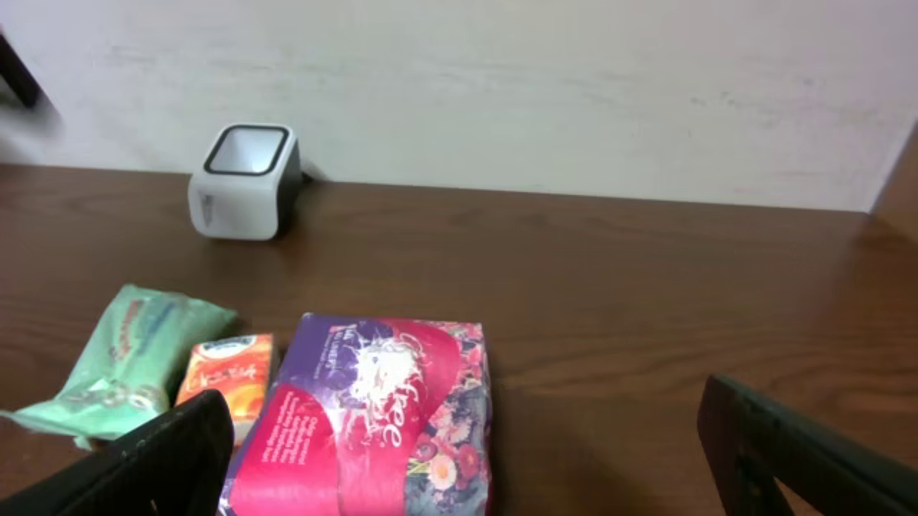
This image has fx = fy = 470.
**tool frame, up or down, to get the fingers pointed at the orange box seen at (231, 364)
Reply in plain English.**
The gripper should go down.

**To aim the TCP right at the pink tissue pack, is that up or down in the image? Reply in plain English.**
Down, in the camera frame.

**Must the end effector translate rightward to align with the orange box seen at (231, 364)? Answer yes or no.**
No

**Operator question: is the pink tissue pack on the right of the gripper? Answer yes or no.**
No

